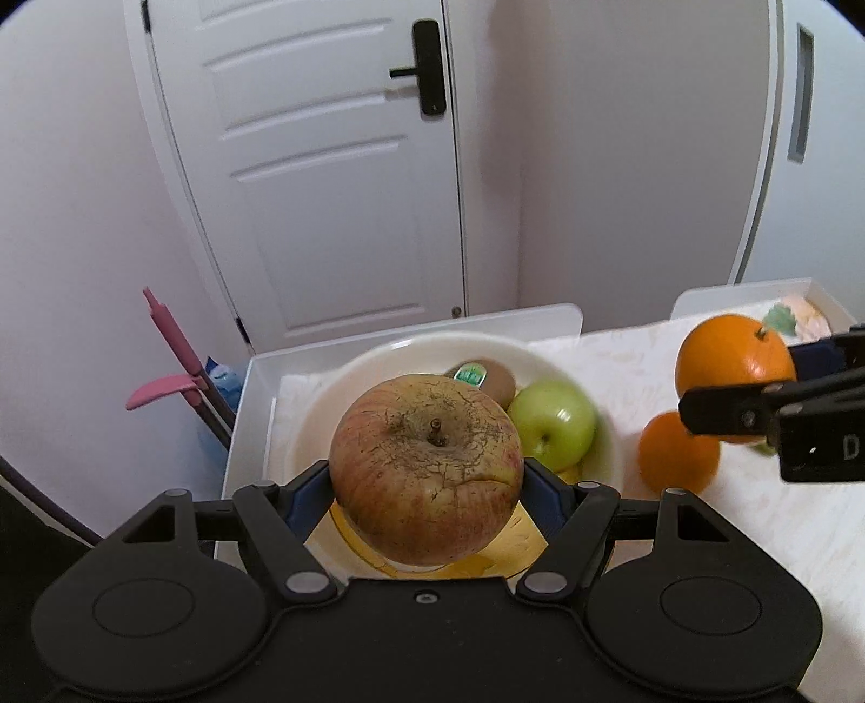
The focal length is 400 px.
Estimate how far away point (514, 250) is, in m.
1.252
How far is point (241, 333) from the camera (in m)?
1.281
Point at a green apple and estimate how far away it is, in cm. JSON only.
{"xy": [552, 422], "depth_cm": 21.6}
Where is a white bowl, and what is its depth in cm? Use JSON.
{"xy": [325, 411], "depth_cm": 26.6}
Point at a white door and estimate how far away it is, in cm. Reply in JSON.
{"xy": [325, 163], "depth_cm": 96.3}
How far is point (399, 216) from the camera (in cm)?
111.2
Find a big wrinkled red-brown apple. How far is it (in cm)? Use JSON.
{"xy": [427, 465], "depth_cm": 11.7}
